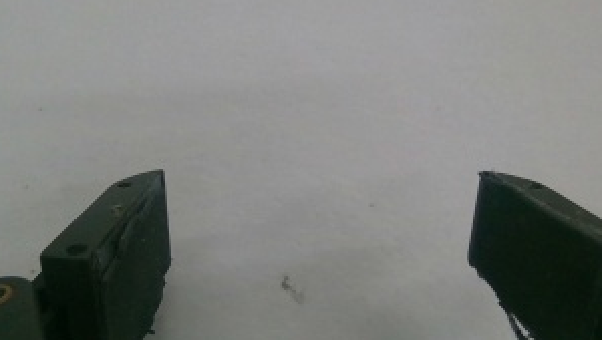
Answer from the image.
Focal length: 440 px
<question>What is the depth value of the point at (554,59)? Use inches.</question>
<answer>Its depth is about 7.9 in.</answer>
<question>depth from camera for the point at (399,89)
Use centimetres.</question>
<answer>Around 16.8 cm.</answer>
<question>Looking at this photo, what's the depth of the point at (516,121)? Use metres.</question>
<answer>Approximately 0.172 m.</answer>
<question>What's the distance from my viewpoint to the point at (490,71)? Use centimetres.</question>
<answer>Close to 18.6 cm.</answer>
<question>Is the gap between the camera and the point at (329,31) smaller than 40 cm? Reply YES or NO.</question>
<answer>YES</answer>
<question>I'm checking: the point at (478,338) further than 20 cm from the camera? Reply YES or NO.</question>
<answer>NO</answer>
